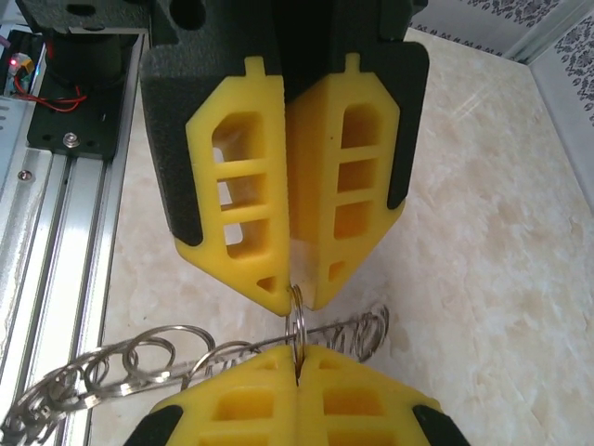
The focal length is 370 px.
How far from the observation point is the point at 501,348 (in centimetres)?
42.1

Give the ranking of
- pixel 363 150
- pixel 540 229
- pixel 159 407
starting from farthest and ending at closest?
1. pixel 540 229
2. pixel 363 150
3. pixel 159 407

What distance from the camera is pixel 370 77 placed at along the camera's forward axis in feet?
0.265

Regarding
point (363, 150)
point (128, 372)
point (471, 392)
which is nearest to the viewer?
point (363, 150)

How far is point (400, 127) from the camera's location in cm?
8.9

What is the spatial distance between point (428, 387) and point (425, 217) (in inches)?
7.86

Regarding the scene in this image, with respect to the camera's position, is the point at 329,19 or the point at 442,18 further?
the point at 442,18

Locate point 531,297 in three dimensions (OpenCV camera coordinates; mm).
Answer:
(305, 92, 472)

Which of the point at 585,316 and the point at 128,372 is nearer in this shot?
the point at 128,372

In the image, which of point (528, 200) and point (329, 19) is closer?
point (329, 19)

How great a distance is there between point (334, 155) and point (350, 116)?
1.4 cm

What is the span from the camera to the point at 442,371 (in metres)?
0.382

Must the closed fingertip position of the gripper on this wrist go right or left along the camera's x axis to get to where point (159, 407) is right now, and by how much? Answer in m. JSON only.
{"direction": "left", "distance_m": 0.025}

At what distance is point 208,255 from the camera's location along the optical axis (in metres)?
0.082

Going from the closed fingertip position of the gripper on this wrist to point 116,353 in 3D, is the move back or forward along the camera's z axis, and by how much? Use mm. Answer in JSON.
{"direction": "forward", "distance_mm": 186}

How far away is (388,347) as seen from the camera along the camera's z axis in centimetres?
37.1

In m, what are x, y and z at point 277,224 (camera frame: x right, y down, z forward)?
(-0.005, -0.001, 0.086)

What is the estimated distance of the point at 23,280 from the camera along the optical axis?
0.282 m

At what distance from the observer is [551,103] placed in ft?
2.304

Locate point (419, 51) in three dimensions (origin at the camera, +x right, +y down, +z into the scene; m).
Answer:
(0.028, -0.040, 0.083)

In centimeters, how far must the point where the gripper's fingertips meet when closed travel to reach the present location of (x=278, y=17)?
9.0

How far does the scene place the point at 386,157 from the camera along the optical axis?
9.1 centimetres

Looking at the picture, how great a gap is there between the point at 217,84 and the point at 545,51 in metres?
0.908

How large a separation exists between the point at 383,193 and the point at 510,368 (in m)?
0.424

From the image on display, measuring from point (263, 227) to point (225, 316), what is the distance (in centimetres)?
25.7

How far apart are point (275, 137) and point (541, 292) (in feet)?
1.751

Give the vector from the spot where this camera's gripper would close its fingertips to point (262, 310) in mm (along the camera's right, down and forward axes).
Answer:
(-33, 42, 246)
